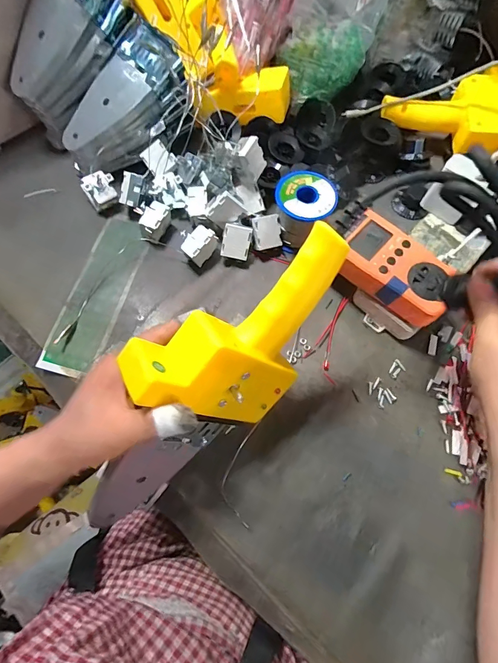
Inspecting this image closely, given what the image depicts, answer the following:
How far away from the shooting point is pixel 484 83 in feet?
1.477

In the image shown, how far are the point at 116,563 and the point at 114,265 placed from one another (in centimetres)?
33.0

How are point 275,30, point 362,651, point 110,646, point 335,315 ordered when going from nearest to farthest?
point 110,646, point 362,651, point 335,315, point 275,30

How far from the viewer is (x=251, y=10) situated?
17.07 inches

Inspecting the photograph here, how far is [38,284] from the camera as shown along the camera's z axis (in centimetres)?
38.6

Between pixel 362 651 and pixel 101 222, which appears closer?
pixel 362 651

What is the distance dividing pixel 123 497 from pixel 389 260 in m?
0.331

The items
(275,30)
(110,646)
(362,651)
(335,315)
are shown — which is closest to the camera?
(110,646)

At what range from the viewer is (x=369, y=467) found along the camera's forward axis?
0.337 metres

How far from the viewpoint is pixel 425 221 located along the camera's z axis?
1.360 ft

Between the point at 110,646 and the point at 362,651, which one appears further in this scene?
the point at 362,651

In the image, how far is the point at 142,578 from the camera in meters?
0.352

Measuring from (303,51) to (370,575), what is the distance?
1.905 feet

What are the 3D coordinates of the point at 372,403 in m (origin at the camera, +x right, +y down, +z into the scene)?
(0.127, 0.075, 0.360)

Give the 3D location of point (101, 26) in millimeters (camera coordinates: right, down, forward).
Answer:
(-160, -331, 380)

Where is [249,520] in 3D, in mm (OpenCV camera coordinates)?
(1, 172, 314)

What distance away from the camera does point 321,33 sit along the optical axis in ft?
1.405

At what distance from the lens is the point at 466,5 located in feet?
1.465

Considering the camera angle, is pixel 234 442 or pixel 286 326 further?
pixel 234 442

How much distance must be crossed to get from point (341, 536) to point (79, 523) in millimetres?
403

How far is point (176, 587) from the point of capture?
0.345 metres

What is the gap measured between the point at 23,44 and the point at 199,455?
1.583ft

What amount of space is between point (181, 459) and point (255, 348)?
13.7 cm
